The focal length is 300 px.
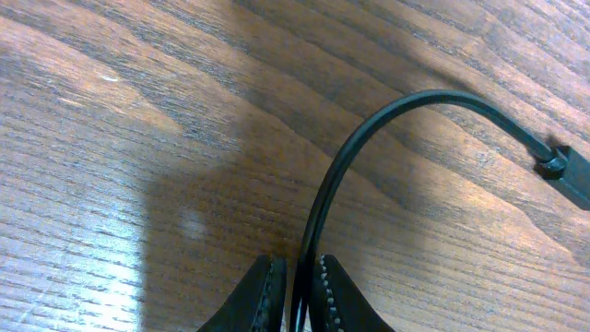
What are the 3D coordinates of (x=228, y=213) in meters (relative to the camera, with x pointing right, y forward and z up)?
(-0.022, 0.095, -0.015)

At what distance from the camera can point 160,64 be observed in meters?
0.090

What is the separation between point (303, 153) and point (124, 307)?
0.072 meters

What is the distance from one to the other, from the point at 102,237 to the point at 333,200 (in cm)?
7.2

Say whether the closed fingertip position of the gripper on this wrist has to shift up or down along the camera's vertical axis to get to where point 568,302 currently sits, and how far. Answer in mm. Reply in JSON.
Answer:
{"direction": "down", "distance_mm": 22}

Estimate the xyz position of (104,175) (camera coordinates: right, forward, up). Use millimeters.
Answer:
(-57, 87, -3)

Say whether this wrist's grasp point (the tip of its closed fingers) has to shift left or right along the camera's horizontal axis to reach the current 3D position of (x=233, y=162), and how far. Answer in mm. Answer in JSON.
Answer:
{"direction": "left", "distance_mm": 19}

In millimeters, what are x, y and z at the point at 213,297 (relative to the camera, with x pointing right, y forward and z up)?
(-27, 94, -41)

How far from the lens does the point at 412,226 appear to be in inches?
4.24

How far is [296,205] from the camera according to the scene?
0.325 feet

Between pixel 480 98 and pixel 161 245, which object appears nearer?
pixel 161 245

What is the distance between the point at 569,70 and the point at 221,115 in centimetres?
13.9

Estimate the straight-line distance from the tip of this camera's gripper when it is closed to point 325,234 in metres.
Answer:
0.016

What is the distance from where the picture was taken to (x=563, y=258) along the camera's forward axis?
122 millimetres

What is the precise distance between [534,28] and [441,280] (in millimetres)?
105

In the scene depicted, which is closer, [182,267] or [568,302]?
[182,267]

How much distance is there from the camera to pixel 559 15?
11.9 cm

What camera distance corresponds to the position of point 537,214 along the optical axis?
11.9 cm

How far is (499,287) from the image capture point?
11.6 cm

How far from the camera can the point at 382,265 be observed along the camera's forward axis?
0.106 metres

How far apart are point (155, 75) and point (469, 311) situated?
139 millimetres

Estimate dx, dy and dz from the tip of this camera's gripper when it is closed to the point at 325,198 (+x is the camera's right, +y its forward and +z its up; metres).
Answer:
(0.010, 0.004, 0.023)

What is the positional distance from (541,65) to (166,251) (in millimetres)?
154

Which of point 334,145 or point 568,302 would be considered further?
point 568,302

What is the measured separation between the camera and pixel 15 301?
0.275ft
